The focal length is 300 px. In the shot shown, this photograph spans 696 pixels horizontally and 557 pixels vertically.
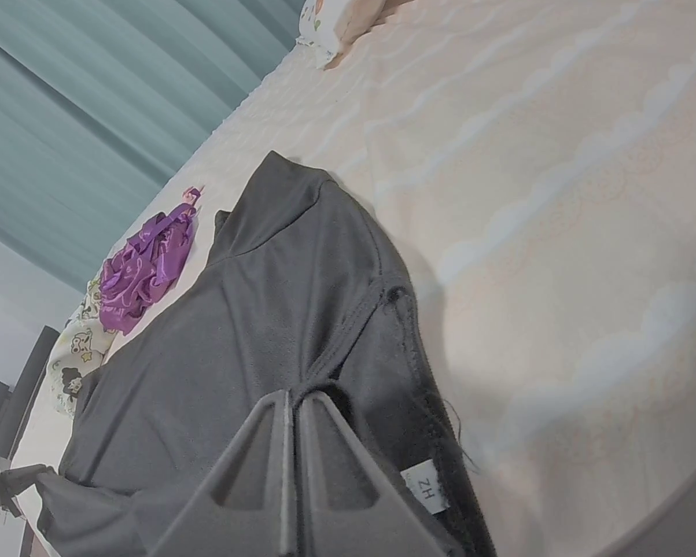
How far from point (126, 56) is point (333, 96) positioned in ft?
4.980

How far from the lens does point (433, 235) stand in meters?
0.165

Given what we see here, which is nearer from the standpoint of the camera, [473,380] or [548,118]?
[473,380]

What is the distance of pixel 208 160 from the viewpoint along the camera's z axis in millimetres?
765

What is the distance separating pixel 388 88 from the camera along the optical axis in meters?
0.279

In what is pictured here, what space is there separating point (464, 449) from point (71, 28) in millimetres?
2005

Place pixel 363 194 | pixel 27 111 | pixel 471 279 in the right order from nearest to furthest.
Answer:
pixel 471 279 → pixel 363 194 → pixel 27 111

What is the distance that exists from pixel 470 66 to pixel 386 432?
27.3 centimetres

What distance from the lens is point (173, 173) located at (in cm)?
156.2

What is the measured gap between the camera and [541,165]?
139mm

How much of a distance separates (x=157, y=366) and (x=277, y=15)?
1590mm

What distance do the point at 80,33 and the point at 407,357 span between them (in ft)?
6.353

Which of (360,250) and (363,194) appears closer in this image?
(360,250)

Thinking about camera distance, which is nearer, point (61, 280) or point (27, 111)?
point (27, 111)

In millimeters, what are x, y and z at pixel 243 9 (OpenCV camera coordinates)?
(-440, -1276, 1023)

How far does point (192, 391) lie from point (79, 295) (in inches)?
119.10

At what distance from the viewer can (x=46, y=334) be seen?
1787 mm

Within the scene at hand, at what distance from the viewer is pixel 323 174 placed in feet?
0.862

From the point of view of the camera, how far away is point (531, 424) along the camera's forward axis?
0.316ft

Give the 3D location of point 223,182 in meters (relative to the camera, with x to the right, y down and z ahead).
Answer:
(-0.228, -0.177, 0.504)

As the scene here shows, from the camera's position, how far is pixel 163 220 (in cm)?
47.3

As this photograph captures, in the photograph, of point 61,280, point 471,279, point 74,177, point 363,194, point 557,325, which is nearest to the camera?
point 557,325

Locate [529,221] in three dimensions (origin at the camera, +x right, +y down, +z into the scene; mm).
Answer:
(86, -24, 132)
